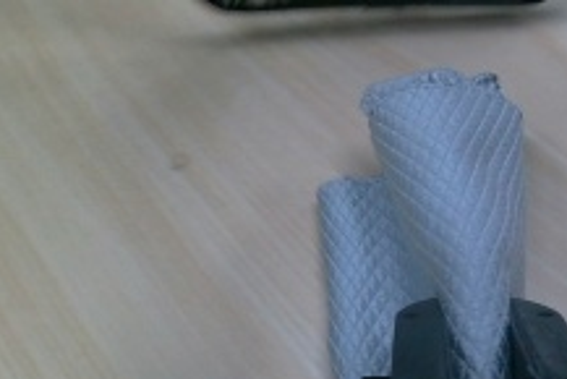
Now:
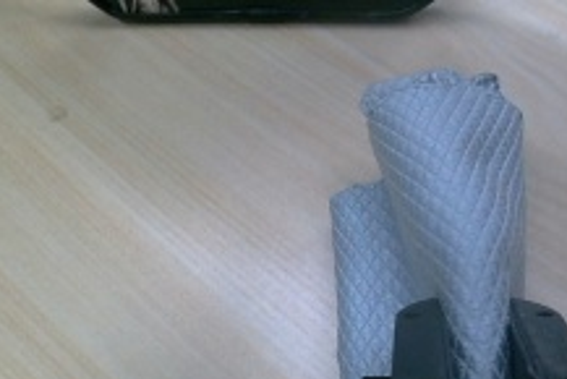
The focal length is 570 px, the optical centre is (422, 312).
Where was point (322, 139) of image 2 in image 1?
hidden
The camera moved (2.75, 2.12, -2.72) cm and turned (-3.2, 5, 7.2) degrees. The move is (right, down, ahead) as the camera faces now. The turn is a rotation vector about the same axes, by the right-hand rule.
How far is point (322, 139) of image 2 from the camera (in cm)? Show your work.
Same point in image 1: hidden, so can't triangulate
Estimated depth ≈ 17.3 cm
